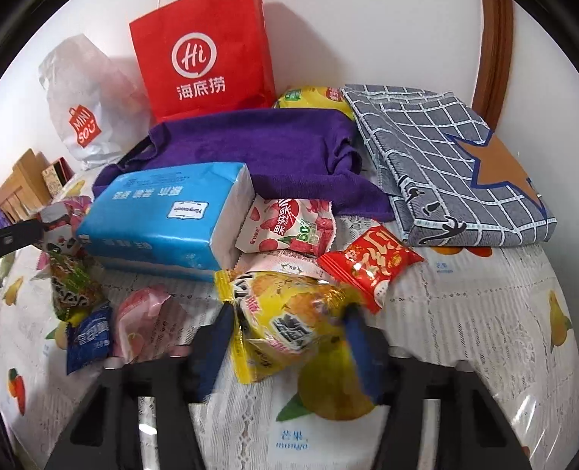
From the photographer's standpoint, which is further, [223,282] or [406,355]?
[223,282]

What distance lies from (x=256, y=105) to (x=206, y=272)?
309mm

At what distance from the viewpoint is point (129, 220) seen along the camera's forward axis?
142mm

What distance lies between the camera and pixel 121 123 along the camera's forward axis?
13.02 inches

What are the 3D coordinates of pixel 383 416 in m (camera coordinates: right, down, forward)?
(0.054, 0.104, 0.096)

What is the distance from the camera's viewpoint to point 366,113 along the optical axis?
249 millimetres

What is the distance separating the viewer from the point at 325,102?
0.35 metres

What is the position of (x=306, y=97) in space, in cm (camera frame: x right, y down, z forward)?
(2.9, -23.7, 35.0)

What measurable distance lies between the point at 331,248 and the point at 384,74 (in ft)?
1.39

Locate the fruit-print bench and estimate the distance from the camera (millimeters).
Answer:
(456, 330), 126 millimeters

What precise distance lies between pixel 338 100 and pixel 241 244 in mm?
325

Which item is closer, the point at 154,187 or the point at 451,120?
the point at 154,187

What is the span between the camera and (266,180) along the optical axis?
0.20 m

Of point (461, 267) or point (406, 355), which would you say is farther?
point (461, 267)

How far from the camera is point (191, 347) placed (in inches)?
2.88

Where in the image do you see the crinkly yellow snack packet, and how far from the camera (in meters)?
(281, 322), 0.094 meters

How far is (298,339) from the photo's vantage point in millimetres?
94

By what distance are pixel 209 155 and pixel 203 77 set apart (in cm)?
15.2

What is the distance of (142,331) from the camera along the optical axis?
125mm
